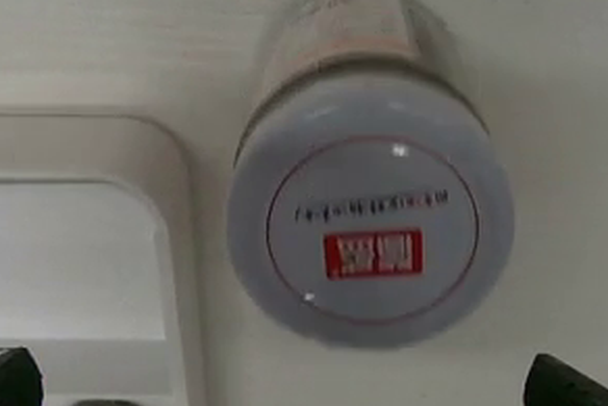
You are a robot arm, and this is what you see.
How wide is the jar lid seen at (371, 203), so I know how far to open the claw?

5.8 cm.

